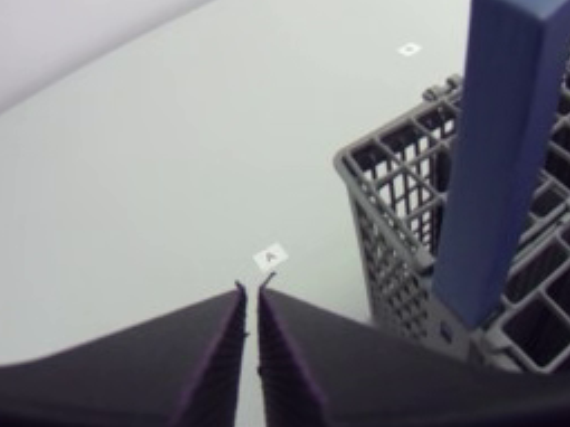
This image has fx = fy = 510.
Is the point at x=43, y=159 farther from the camera than the point at x=101, y=258? Answer yes or no.
=> yes
How far from the point at x=369, y=200 is the point at x=43, y=159?
=> 36.1 cm
How far from the camera would you say the point at x=137, y=166 is?
=> 39.4 cm
what is distance of the point at x=296, y=112 to the camera
=> 39.5 cm
depth of the point at x=513, y=162
=> 8.7 cm
